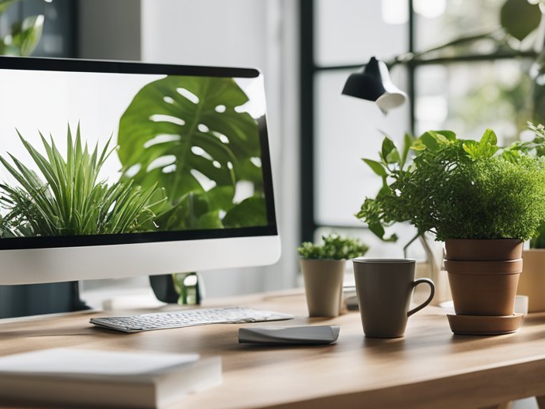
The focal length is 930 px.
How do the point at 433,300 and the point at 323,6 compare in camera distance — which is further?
the point at 323,6

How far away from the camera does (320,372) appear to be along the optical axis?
3.88 feet

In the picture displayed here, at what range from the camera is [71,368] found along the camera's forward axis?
104cm

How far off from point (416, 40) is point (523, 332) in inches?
68.7

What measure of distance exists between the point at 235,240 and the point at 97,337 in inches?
16.2

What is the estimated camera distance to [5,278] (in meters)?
1.56

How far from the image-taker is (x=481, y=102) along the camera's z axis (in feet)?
9.53

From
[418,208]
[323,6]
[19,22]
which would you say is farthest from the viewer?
[323,6]

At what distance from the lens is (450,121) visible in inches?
118

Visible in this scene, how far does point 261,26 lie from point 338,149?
523 millimetres

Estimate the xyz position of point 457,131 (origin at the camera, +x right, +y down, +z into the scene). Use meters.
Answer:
(0.59, -0.23, 2.96)

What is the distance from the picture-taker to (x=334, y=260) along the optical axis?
5.77 ft

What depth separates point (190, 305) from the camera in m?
1.96

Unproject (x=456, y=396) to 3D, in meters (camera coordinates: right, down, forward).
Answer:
(0.23, 0.24, 1.16)

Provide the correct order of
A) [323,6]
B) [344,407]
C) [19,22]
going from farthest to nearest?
1. [323,6]
2. [19,22]
3. [344,407]

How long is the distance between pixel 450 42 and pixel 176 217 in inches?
39.1

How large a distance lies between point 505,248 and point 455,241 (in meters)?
0.08

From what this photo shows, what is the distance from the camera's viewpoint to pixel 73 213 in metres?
1.64

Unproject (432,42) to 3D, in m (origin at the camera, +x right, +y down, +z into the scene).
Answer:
(0.53, -0.53, 3.05)

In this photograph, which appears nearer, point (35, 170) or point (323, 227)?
point (35, 170)

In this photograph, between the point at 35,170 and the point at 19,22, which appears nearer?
the point at 35,170

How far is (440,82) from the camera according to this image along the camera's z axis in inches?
119

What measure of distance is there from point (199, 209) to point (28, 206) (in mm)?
349
